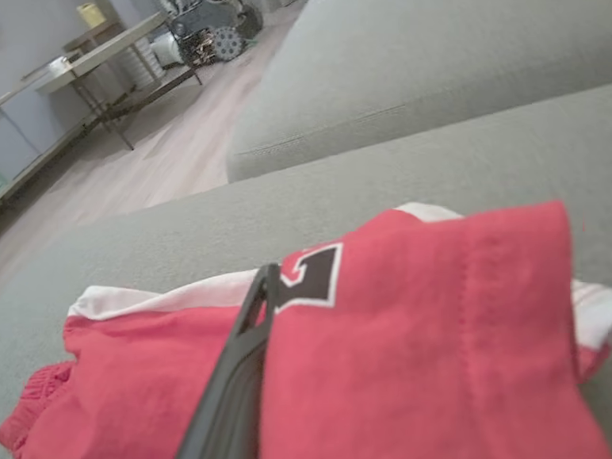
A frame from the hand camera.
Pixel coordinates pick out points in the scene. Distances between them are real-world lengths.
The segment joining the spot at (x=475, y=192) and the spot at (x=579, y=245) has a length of 0.068m.
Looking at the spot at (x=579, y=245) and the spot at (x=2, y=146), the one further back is the spot at (x=2, y=146).
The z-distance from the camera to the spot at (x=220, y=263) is 0.288m.
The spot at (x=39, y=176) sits 2.452m from the camera.
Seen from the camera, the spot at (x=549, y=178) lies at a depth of 0.226m.
